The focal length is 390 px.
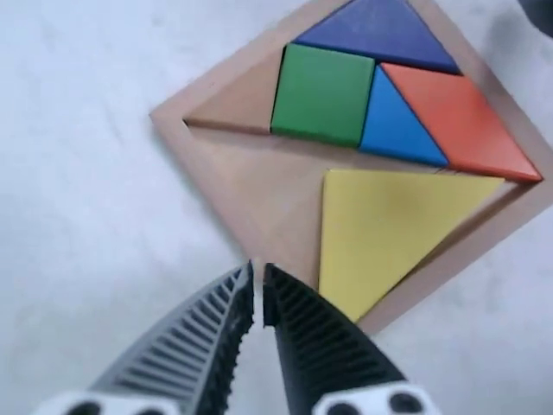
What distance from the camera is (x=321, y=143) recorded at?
15.5 cm

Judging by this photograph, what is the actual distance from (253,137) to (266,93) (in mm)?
18

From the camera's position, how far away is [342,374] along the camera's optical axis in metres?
0.08

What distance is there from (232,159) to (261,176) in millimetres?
13

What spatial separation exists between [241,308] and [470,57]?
126 millimetres

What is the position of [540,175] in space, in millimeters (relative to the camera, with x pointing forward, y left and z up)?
(147, -99, 12)

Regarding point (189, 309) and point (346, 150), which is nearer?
point (189, 309)

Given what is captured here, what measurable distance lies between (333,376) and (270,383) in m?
0.07

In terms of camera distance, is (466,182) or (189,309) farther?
(466,182)

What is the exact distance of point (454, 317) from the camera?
148 millimetres

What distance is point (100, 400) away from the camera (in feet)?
0.24

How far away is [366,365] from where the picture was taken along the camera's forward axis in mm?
85

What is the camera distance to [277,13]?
0.16 metres

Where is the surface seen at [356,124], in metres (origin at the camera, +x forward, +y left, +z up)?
(0.148, -0.030, 0.032)

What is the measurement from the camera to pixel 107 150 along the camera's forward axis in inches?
6.28

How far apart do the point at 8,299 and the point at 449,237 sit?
0.570 feet

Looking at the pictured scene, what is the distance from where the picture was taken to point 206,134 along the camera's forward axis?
0.513 feet

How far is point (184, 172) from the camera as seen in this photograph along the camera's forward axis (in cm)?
15.7

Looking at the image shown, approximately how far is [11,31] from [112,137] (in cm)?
6.7

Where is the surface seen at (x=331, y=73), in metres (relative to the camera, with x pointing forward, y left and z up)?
(0.150, -0.021, 0.052)
